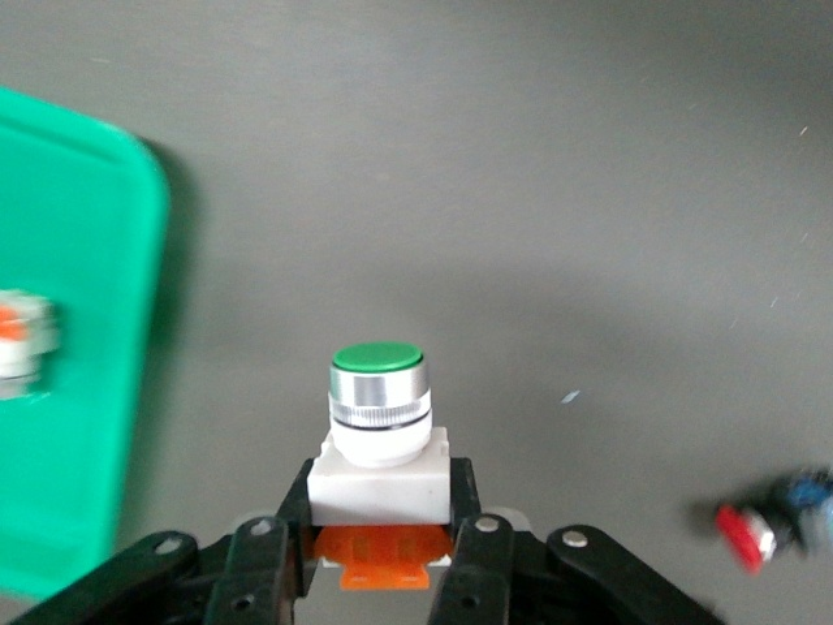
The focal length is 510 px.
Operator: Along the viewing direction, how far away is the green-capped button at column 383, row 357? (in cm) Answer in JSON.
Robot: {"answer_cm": 14.1}
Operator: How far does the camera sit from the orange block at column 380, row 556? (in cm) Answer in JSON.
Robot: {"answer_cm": 13.6}
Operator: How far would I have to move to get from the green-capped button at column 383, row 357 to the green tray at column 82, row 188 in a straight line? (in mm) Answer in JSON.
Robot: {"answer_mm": 258}
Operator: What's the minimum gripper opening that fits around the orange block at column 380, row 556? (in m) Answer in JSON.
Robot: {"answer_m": 0.017}
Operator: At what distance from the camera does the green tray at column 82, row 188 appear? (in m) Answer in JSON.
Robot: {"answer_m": 0.294}
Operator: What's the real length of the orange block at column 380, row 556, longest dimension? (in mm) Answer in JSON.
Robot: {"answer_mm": 31}
